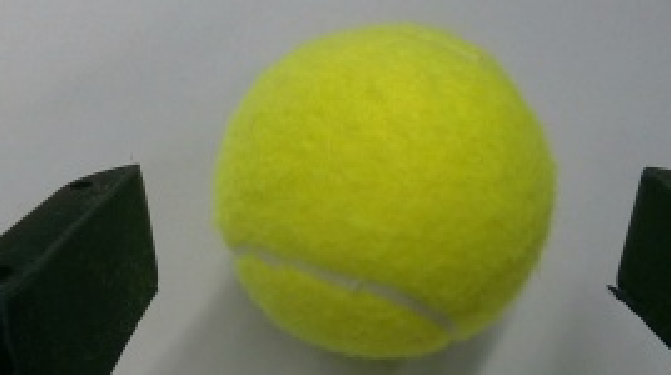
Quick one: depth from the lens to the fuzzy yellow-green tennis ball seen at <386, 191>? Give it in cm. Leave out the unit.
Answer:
8.0
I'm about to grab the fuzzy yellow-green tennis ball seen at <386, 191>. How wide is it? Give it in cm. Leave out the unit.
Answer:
5.9
